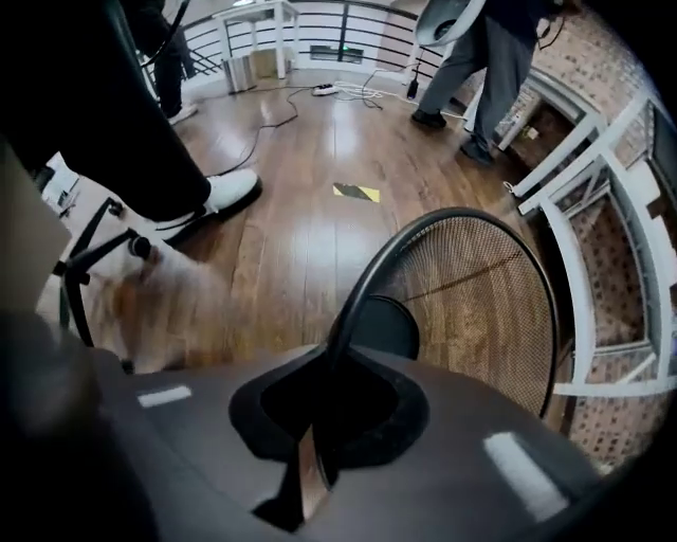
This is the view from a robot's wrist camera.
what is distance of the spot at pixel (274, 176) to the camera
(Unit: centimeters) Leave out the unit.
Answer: 38.1
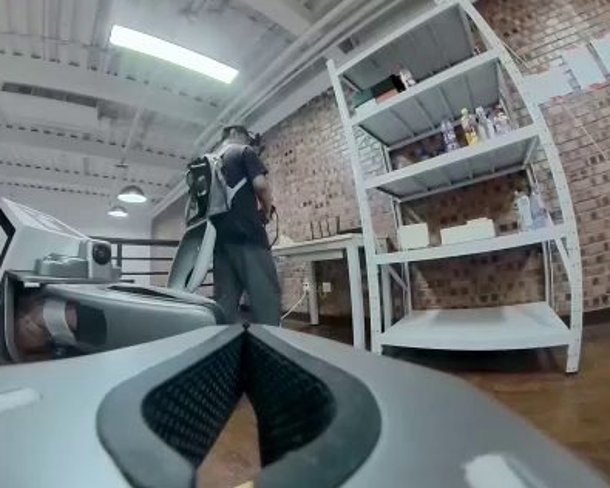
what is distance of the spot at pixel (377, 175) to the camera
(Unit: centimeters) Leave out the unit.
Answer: 180.0
